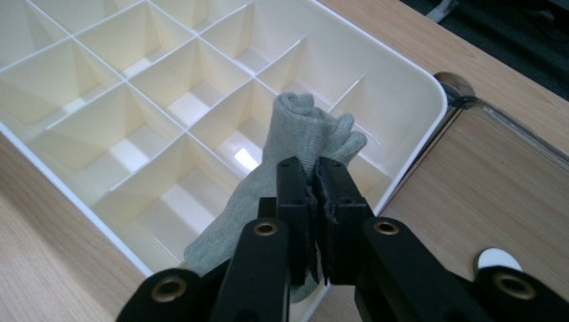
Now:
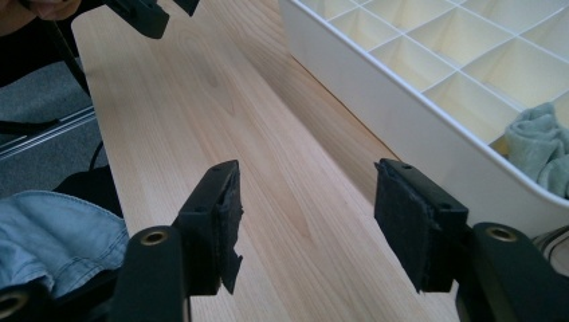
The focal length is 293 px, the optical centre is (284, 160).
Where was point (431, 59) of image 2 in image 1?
[161, 114]
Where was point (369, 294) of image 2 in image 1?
out of view
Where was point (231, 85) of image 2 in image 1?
out of view
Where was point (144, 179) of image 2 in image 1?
out of view
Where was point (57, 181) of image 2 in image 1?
out of view
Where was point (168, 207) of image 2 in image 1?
out of view
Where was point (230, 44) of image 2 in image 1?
out of view
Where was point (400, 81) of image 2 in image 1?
[64, 190]
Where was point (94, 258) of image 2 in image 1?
out of view
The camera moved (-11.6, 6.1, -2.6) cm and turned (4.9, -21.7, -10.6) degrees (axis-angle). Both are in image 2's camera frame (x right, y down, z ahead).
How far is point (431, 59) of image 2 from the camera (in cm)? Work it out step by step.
Same point in image 1: (161, 114)
Lens distortion: small
Corrected for the turn = (161, 114) rotated by (-4.9, 21.7, 10.6) degrees = (286, 132)
Shift in x = 286 − 431 = -145 px
Pixels from centre = 286 − 284 = 2 px
Depth = (focal length × move right − pixels from centre × move ahead) / shift = (293 × (-11.6) − 2 × (-2.6)) / (-145) = (-3398.8 − (-5.2)) / (-145) = -3393.6 / (-145) = 23.4 cm
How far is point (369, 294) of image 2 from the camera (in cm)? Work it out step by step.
Same point in image 1: out of view, so can't triangulate
Depth ≈ 18.9 cm
